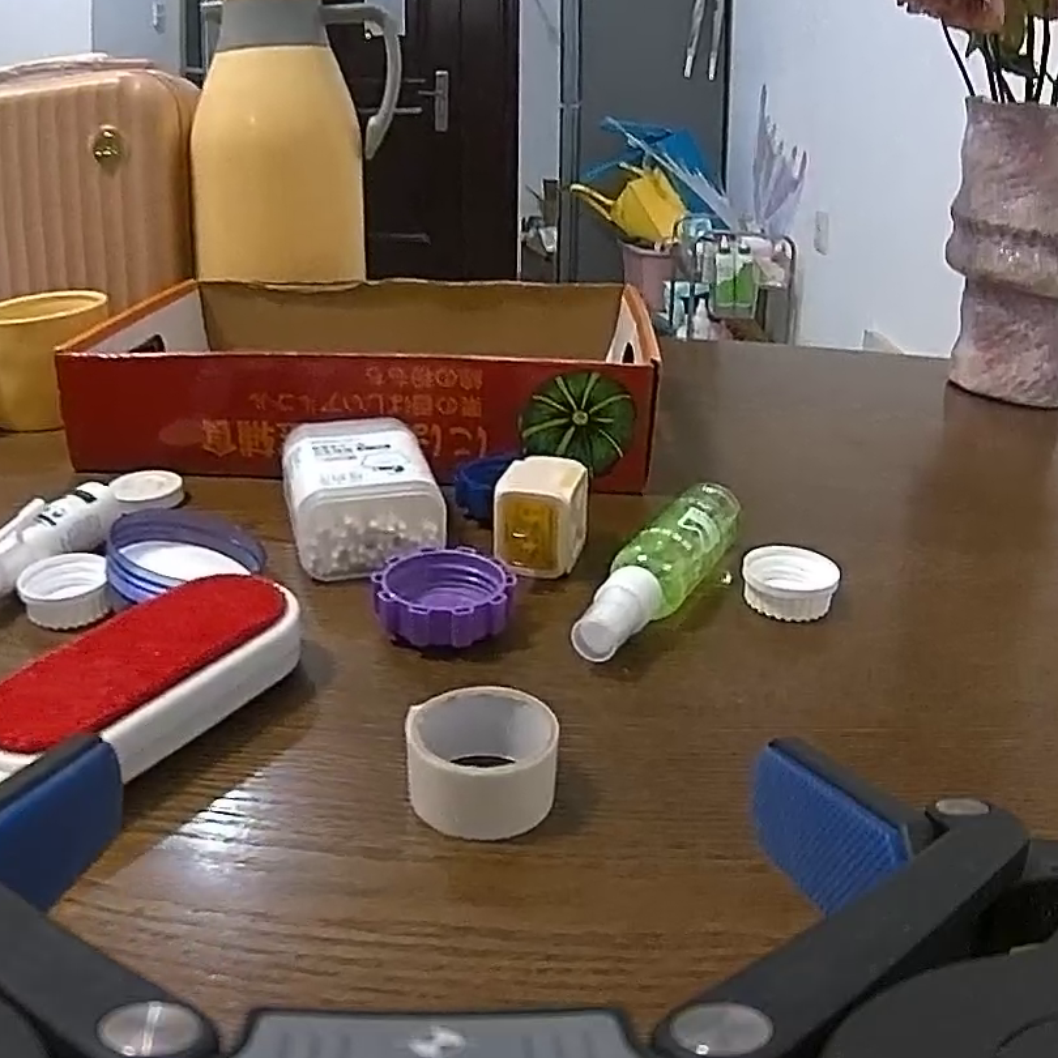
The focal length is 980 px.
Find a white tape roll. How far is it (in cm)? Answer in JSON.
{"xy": [485, 772], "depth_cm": 25.6}
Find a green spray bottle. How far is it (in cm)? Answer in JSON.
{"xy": [681, 549], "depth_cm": 37.7}
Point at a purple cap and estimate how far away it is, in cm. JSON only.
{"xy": [455, 596], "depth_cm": 37.2}
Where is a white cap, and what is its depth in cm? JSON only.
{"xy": [630, 601], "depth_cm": 34.9}
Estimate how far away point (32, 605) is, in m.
0.365
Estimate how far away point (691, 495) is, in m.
0.419
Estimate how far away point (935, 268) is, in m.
1.324
